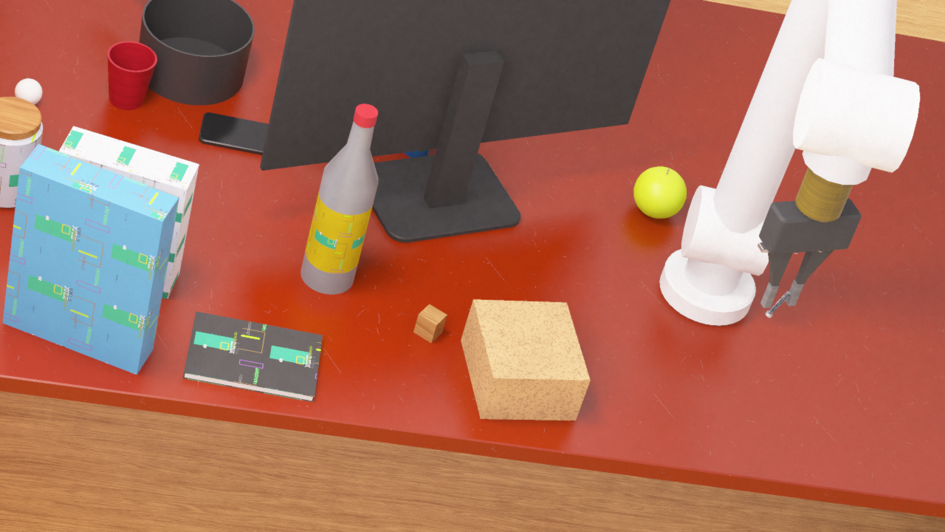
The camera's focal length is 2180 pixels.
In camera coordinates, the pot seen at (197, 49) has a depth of three hundred thirty-nine centimetres.
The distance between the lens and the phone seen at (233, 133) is three hundred twenty-five centimetres.
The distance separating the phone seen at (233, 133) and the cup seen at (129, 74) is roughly eighteen centimetres.
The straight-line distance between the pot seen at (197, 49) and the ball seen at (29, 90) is thirty-one centimetres.
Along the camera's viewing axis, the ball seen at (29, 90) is three hundred eighteen centimetres out.
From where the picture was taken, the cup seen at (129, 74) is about three hundred nineteen centimetres away.
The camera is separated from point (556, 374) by two hundred ninety-one centimetres.
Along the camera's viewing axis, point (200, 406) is two hundred eighty-five centimetres out.
